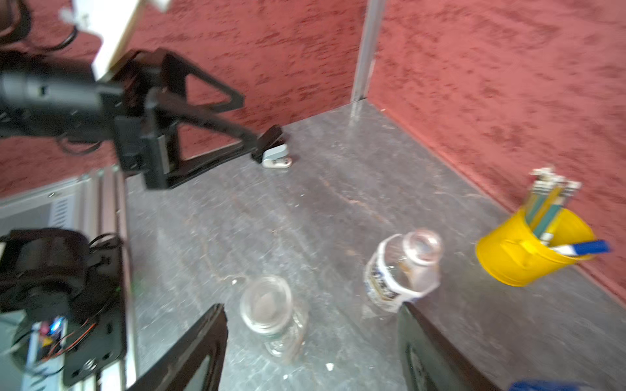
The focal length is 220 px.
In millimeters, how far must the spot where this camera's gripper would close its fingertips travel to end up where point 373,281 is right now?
179

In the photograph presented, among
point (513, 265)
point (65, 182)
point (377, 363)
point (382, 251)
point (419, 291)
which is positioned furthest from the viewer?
point (65, 182)

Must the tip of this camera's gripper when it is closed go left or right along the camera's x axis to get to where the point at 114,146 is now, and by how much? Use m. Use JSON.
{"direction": "left", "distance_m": 0.137}

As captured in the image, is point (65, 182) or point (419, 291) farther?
point (65, 182)

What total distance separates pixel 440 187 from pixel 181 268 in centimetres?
56.8

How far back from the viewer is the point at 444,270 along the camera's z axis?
15.70 inches

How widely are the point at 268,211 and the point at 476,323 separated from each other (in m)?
0.40

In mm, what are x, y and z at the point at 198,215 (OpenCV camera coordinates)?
(-229, 47, 453)

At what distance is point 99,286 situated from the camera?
32.7 cm

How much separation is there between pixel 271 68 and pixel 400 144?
0.39m

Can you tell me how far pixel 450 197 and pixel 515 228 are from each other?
0.537ft

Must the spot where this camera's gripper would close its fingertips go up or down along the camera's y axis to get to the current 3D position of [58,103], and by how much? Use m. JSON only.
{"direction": "up", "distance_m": 0.106}

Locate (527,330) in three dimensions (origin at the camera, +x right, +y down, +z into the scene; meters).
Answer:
(0.345, 0.204, 0.346)

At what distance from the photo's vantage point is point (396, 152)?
1.920ft

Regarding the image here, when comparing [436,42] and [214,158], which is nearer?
[214,158]

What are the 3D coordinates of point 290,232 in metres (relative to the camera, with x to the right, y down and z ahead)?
(-0.037, 0.076, 0.437)

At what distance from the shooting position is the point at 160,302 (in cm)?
35.6

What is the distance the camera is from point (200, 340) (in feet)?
0.24

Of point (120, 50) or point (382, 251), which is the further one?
point (382, 251)

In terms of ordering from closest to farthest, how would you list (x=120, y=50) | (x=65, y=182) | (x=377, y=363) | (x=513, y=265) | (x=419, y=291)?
(x=120, y=50) → (x=419, y=291) → (x=377, y=363) → (x=513, y=265) → (x=65, y=182)

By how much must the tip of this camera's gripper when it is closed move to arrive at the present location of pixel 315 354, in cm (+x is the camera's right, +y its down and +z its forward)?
(0.8, 17.2, 22.6)

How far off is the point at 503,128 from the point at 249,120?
2.003ft

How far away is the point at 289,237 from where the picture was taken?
1.411ft

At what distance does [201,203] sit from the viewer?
1.545ft

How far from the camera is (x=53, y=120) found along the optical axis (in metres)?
0.15

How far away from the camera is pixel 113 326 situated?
1.071 feet

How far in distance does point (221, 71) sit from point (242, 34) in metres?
0.09
